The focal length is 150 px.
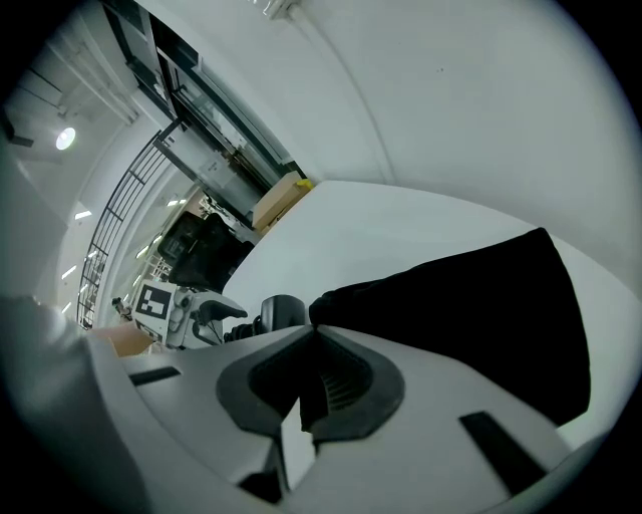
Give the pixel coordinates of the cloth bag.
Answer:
(471, 311)

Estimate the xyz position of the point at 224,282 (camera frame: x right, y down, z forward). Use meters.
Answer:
(-0.675, 0.218, 1.001)

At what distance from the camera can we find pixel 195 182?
2.13 m

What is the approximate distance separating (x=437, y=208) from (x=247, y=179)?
3.19 m

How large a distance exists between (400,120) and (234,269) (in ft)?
3.97

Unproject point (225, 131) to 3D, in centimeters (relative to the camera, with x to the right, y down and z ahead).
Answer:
(-111.5, -148.9, 138.6)

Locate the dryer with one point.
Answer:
[283, 311]

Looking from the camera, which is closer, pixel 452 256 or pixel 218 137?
pixel 452 256

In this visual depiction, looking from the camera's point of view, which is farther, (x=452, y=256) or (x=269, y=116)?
(x=269, y=116)

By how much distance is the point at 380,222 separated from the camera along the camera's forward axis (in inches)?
11.71

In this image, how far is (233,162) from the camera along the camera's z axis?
2376 mm

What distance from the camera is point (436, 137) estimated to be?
0.20 metres

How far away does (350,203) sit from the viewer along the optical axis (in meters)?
0.39

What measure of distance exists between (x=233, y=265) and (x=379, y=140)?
3.729 feet

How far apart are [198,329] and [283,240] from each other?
338mm

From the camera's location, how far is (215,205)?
103.51 inches

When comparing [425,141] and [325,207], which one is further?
[325,207]

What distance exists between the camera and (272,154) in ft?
4.31

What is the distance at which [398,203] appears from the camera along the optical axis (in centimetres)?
29.6
